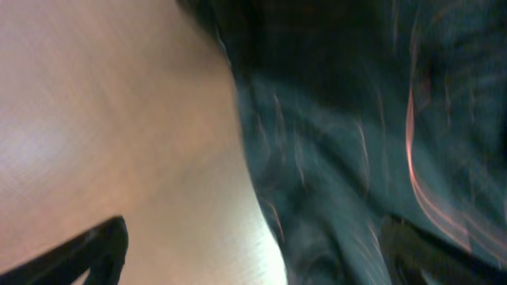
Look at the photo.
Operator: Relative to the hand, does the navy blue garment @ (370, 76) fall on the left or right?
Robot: Right, no doubt.
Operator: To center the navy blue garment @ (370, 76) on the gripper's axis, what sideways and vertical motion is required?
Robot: Move the gripper 7.3 cm to the right and 4.2 cm up.
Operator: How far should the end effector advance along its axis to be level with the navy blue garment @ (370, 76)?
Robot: It's 8.8 cm.
